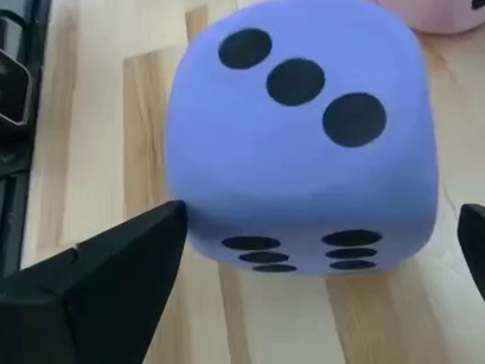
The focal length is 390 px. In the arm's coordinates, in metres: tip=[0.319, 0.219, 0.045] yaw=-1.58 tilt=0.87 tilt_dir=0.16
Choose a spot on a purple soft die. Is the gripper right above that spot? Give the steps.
Purple soft die: pixel (300, 126)
Going straight down, the gripper lands at: (326, 217)
Error right in the picture ≈ -0.003 m
Error up in the picture ≈ 0.017 m
Picture right, in the arm's axes = (cos(yaw), sin(yaw)) = (cos(-1.58), sin(-1.58)) = (-0.009, -1.000)
Picture up, in the arm's axes = (-sin(yaw), cos(yaw)) = (1.000, -0.009)
Move = error right × picture right + error up × picture up = -0.003 × (-0.009, -1.000) + 0.017 × (1.000, -0.009) = (0.017, 0.003) m
Goal = tip + move = (0.319, 0.219) + (0.017, 0.003) = (0.336, 0.222) m
Distance to move = √(0.017² + 0.003²) = 0.017 m
Lined up (within 0.02 m)? 0.017 < 0.02, so yes
